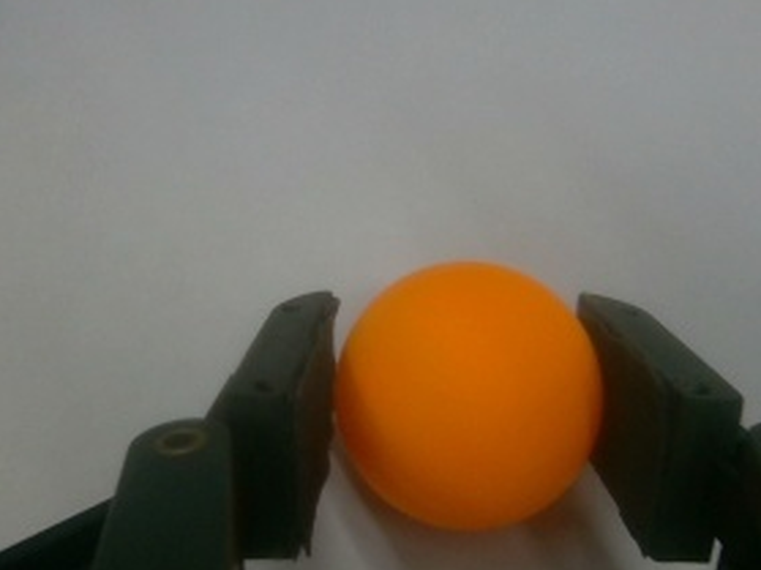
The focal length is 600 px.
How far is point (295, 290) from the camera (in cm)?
12.8
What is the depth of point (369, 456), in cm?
8.0
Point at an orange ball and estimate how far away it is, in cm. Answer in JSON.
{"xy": [467, 399], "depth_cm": 7.4}
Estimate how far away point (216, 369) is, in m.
0.120
